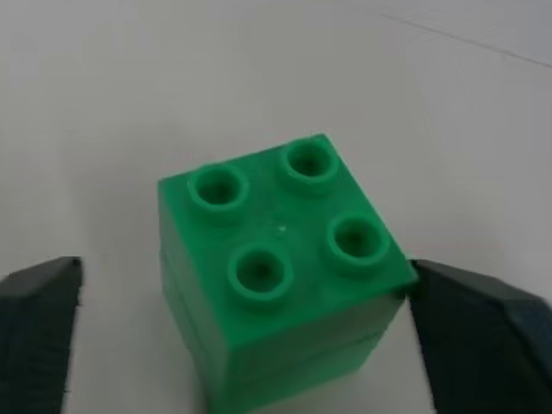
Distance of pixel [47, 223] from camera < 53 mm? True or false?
false
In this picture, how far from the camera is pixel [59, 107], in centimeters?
15.2 cm
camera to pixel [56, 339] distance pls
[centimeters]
8.3 cm
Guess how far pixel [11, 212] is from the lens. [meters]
0.131 m
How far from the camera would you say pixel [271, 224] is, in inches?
3.8 in
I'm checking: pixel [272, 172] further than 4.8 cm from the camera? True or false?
true
